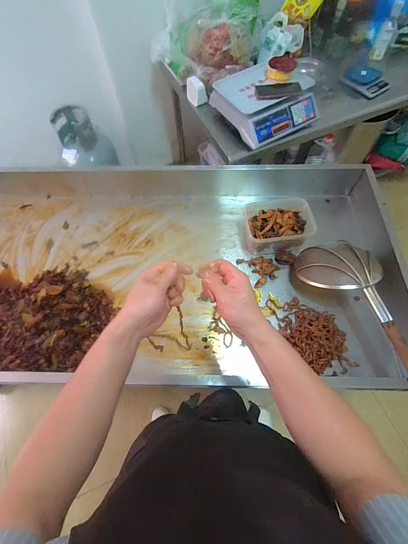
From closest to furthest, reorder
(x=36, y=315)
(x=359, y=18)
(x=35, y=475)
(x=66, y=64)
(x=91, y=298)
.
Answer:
1. (x=35, y=475)
2. (x=36, y=315)
3. (x=91, y=298)
4. (x=359, y=18)
5. (x=66, y=64)

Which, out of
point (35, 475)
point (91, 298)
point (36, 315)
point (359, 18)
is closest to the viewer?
point (35, 475)

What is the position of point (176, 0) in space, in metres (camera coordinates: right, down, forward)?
(-0.103, -0.999, 0.980)

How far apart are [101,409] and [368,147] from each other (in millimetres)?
1679

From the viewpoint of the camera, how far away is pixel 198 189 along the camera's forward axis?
1.104 metres

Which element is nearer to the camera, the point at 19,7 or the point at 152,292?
the point at 152,292

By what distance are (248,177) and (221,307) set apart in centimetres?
86.0

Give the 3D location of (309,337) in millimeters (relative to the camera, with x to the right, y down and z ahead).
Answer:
(310, 194, 785)

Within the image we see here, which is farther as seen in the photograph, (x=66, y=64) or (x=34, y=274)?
(x=66, y=64)

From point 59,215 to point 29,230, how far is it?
118mm

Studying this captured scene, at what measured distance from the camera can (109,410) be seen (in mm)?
364

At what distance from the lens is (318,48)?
110.0 cm

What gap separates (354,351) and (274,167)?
0.746 m

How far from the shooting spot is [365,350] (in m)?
0.830

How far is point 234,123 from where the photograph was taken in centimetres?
93.4

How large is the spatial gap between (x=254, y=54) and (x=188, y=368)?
1.223m

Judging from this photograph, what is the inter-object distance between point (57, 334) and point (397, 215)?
1932mm

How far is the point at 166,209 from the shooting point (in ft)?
3.508

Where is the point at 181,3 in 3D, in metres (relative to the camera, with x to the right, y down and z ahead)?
(-0.085, -0.999, 0.989)

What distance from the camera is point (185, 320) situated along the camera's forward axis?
897mm

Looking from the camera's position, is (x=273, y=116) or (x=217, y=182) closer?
(x=273, y=116)

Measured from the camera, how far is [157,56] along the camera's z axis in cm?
101.9

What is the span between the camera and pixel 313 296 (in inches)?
36.08
